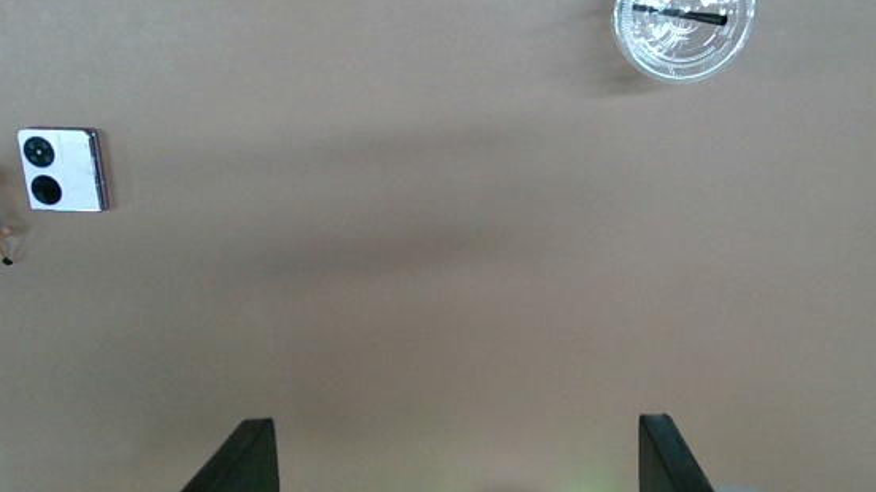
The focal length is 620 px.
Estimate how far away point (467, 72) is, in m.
0.587
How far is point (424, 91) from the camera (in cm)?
59.4
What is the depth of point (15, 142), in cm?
62.7
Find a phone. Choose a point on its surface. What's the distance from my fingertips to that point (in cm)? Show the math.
Where the fingertips would meet: pixel (458, 426), depth ≈ 16.4 cm
Phone: pixel (62, 170), depth ≈ 61.6 cm
Forward = object depth - fingertip depth = 61.6 - 16.4 = 45.2 cm
Right of the fingertips ≈ -43.1 cm
Down from the fingertips ≈ -9.2 cm
Straight-line distance = √(forward² + right² + down²) = √(45.2² + (-43.1)² + (-9.2)²) = 63.1 cm
